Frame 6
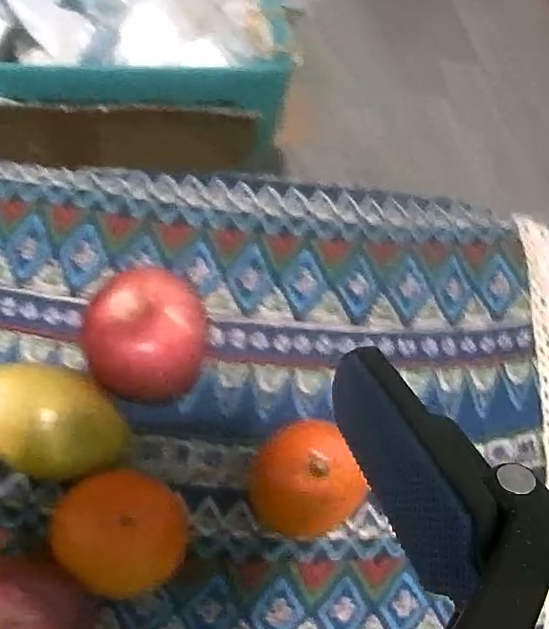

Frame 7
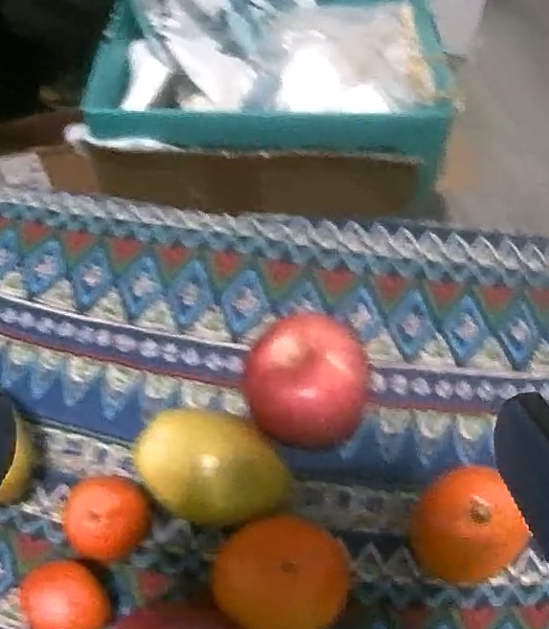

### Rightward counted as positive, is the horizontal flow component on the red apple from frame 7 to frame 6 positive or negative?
negative

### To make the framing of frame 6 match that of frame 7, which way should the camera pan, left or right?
left

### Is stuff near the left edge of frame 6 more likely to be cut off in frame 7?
no

